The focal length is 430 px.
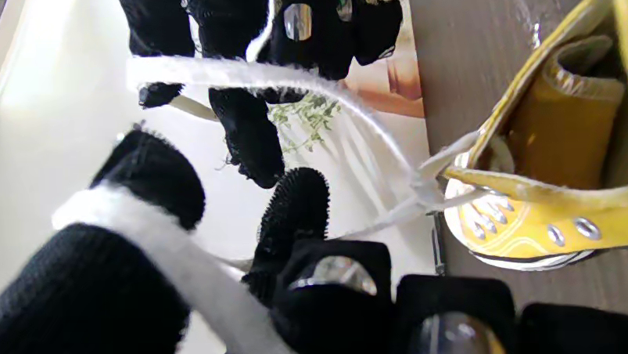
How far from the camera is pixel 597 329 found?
0.078 metres

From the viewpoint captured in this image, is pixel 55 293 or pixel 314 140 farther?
pixel 314 140

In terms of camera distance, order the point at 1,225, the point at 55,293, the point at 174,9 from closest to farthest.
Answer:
the point at 55,293, the point at 174,9, the point at 1,225

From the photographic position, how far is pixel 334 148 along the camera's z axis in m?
0.533

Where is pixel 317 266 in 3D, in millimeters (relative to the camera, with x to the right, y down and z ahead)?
(1, 20, 94)

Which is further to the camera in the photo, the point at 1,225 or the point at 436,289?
the point at 1,225

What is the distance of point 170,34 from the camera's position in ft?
0.587

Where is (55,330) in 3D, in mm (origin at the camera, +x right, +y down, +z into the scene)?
(-42, 25, 72)

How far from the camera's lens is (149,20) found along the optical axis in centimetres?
17.7

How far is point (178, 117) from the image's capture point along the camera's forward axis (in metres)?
0.519

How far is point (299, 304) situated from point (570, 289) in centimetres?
17.2

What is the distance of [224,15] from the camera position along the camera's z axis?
182 mm

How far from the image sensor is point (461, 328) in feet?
0.266

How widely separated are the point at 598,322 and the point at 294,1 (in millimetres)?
151

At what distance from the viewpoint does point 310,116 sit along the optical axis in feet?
1.771

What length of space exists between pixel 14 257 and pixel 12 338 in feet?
1.516

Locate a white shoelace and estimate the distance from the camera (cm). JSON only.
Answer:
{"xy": [238, 316], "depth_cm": 9.1}

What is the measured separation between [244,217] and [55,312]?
412mm
